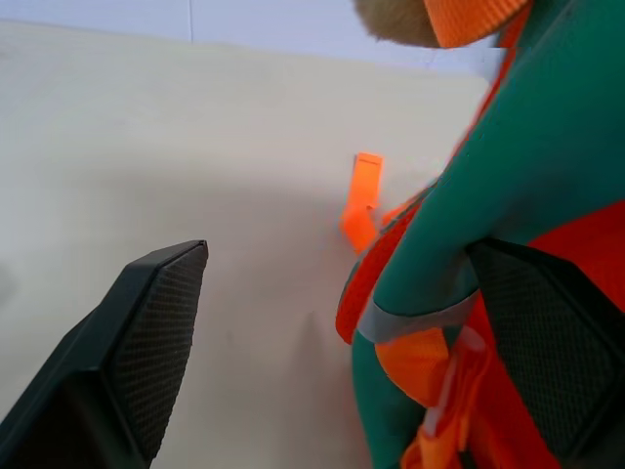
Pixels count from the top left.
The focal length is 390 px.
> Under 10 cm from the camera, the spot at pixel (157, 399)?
Yep
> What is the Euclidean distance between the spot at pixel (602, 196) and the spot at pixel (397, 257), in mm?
47 mm
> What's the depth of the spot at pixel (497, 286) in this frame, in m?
0.086 m
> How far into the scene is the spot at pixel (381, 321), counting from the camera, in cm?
10.8 cm
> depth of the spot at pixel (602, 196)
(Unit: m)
0.086 m
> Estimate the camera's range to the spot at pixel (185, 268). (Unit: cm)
8.6 cm
